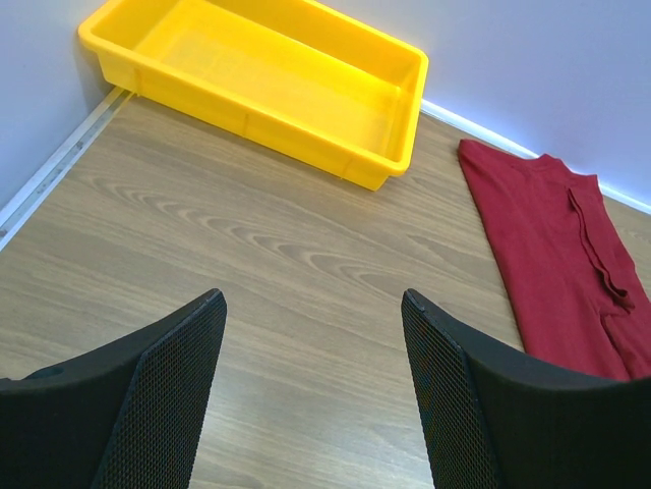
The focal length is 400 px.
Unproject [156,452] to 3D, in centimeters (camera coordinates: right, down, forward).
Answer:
(-4.0, 4.7, 9.2)

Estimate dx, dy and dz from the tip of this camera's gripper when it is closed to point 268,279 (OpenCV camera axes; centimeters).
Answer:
(-5.3, 1.1, 24.8)

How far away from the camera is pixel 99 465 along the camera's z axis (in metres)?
0.070

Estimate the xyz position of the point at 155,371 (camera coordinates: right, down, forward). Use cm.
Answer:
(-4.0, 2.8, 9.1)

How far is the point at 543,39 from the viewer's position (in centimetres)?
51.4

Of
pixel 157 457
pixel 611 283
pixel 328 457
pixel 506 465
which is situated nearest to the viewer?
pixel 506 465

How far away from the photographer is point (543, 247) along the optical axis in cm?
52.8

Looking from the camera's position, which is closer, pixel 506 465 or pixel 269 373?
pixel 506 465

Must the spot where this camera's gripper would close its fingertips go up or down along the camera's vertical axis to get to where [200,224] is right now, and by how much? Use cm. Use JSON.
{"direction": "up", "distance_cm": 4.4}

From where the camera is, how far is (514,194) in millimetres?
560

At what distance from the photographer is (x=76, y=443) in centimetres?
6.4

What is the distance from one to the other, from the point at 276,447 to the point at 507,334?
0.284 meters

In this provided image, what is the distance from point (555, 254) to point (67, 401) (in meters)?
0.582

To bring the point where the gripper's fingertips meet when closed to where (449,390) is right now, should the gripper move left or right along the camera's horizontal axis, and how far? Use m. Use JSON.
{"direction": "right", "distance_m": 0.035}

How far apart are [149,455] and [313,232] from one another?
0.358 m

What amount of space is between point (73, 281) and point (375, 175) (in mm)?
321

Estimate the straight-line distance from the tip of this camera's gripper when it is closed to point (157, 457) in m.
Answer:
0.073

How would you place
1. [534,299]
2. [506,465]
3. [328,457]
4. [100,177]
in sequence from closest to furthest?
[506,465] → [328,457] → [100,177] → [534,299]

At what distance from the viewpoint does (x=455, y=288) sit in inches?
18.12

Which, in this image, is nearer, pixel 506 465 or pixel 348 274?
pixel 506 465

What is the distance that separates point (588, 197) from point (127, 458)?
27.58 inches

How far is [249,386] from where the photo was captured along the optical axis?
0.344 meters

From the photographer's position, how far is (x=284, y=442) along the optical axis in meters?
0.331

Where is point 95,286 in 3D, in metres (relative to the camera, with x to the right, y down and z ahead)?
(-0.204, 0.033, 0.346)

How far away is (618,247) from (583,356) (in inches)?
8.28

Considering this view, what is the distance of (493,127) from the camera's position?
633 millimetres

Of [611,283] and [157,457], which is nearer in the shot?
[157,457]
